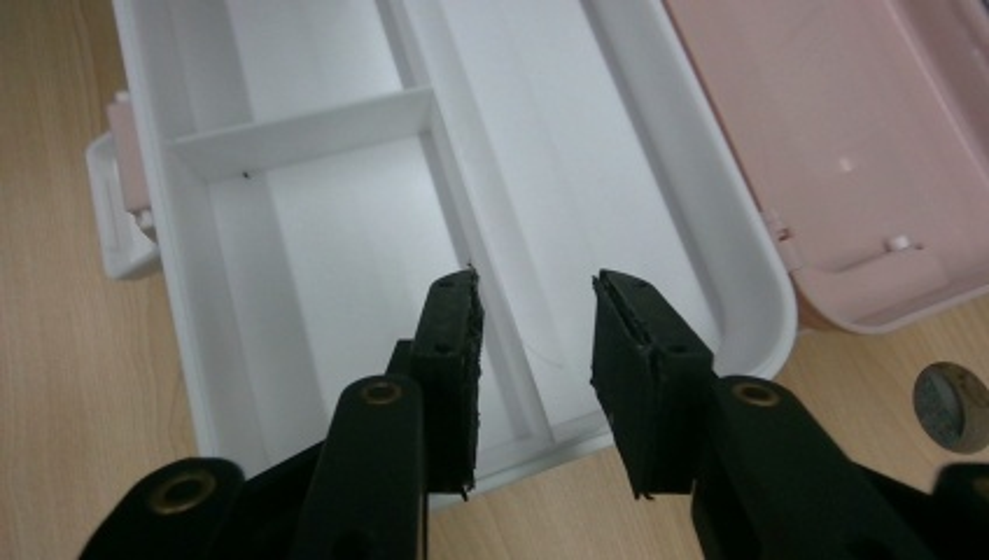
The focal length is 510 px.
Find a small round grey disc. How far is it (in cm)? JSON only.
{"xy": [950, 404], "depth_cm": 28.3}
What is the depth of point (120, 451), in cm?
22.7
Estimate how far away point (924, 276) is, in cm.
18.6
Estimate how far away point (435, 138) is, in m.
0.163
